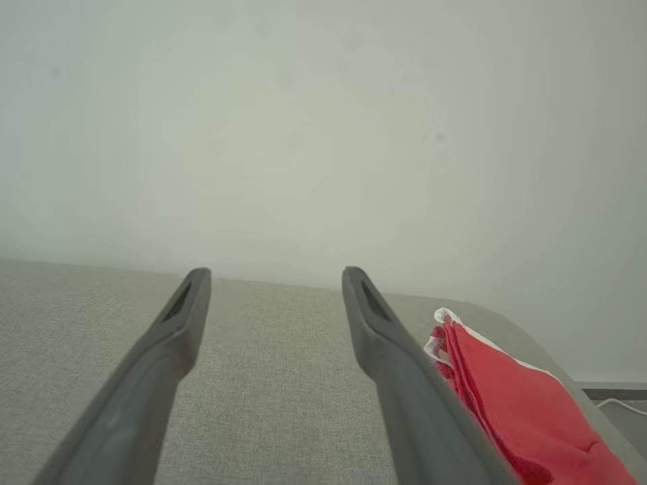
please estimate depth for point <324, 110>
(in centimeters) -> 46.8 centimeters.
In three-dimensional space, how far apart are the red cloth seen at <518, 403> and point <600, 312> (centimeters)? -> 55.6 centimeters.
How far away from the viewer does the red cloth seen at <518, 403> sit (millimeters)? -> 248 millimeters.
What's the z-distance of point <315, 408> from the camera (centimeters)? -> 25.9 centimeters.
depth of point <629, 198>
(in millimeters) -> 566 millimeters.
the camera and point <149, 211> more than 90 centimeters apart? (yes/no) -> No.
